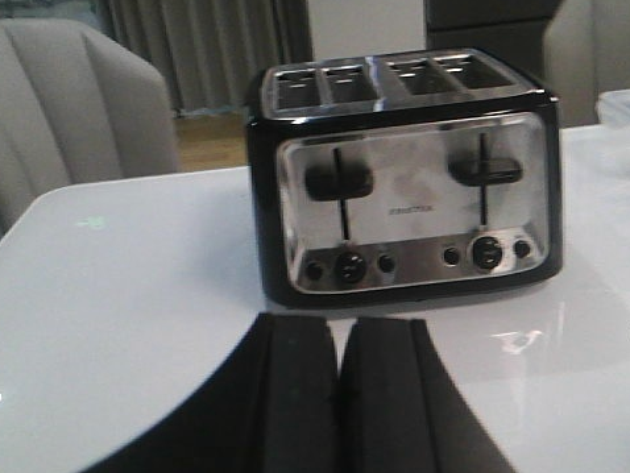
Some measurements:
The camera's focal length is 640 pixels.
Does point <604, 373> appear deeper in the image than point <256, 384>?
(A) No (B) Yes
B
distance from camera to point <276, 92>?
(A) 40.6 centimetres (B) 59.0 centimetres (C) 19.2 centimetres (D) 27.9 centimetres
B
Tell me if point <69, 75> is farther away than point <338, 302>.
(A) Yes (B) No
A
